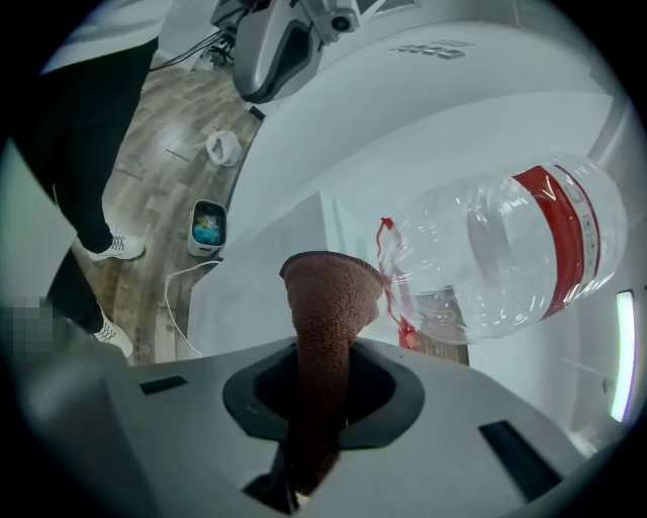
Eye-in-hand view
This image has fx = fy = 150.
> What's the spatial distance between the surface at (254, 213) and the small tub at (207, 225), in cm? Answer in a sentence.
The actual distance between the surface at (254, 213) and the small tub at (207, 225) is close to 30.9 centimeters.
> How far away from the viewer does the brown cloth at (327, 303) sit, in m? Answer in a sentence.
Along the camera's viewing axis, the brown cloth at (327, 303) is 0.085 meters out.
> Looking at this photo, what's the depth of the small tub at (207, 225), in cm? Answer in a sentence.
The small tub at (207, 225) is at a depth of 63.6 centimeters.
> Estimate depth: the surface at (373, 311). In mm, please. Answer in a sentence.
From the lens, the surface at (373, 311) is about 97 millimeters away.
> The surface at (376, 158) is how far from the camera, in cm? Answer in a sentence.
From the lens, the surface at (376, 158) is about 33.8 centimeters away.
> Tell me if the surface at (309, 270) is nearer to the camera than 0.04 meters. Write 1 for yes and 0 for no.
0
